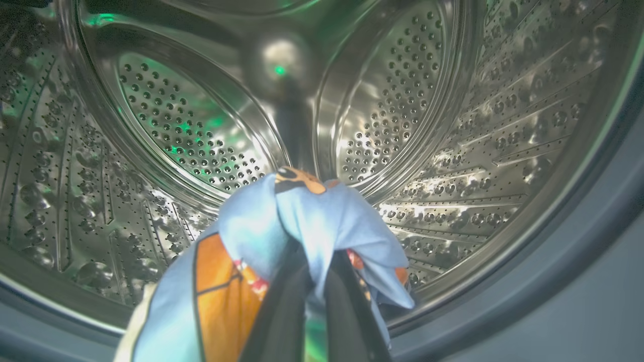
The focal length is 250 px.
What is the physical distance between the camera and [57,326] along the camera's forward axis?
123 millimetres

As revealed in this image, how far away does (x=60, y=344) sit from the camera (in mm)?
119

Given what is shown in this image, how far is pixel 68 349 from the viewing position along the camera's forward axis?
12.1 cm

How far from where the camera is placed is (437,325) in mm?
146

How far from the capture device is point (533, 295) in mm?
120

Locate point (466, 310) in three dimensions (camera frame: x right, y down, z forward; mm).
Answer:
(84, 68, 142)

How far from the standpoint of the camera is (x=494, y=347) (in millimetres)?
124

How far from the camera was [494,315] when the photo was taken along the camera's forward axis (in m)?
0.131

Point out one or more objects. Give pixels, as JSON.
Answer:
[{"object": "drum", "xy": [176, 126]}]

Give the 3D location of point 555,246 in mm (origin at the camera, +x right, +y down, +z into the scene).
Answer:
(117, 26, 120)

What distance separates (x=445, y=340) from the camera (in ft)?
0.458
